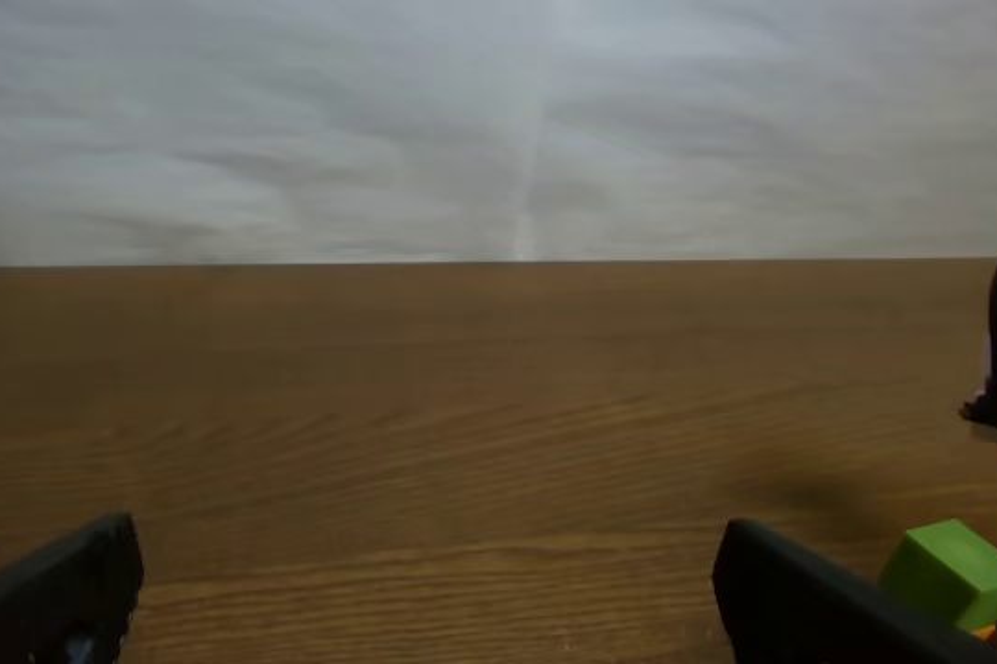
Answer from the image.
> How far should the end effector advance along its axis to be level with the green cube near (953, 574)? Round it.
About 4 in along the axis.
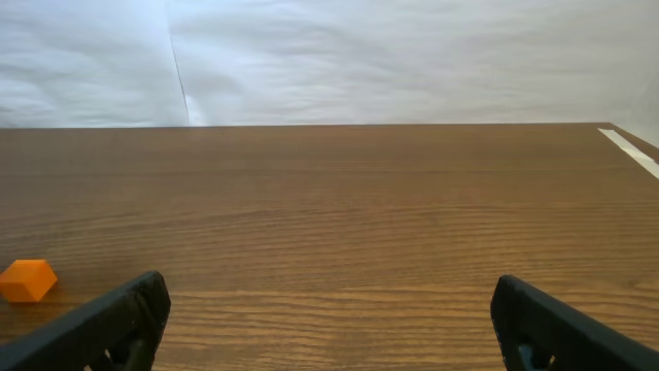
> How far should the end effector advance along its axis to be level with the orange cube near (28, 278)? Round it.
About 6 in along the axis.
